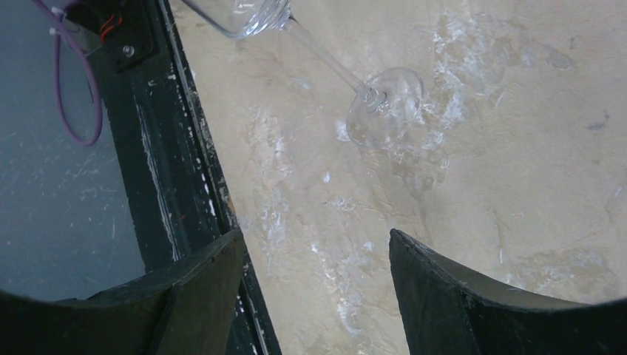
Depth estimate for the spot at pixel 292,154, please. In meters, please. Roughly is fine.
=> roughly 0.33 m
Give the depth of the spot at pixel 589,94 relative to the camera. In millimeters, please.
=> roughly 256 mm
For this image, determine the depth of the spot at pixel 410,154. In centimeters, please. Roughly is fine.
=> roughly 30 cm
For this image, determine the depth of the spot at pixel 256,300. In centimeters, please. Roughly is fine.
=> roughly 34 cm
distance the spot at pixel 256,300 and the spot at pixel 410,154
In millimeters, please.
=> roughly 217 mm
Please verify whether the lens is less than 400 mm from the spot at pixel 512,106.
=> yep
